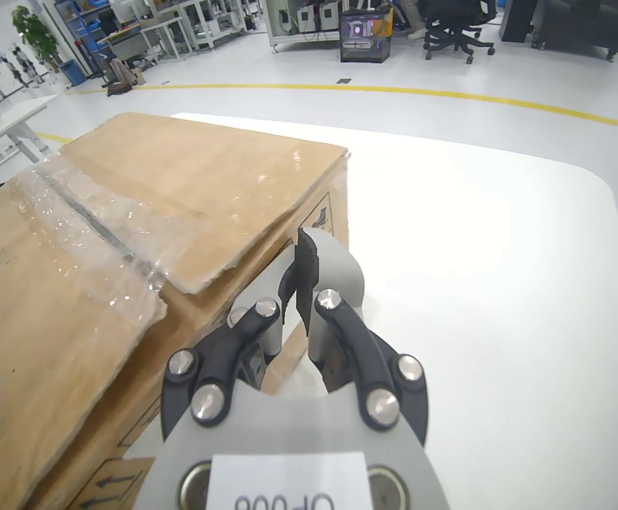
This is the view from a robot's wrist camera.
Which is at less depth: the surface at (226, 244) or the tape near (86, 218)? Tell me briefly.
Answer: I'd say the surface at (226, 244).
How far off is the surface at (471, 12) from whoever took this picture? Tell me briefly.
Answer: Somewhere near 176.7 centimetres.
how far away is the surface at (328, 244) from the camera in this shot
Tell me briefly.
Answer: Around 10.8 centimetres.
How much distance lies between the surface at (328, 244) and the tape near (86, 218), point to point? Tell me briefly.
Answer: Around 16.0 centimetres.
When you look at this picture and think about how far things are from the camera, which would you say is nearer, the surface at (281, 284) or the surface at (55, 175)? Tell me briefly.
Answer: The surface at (281, 284) is nearer.
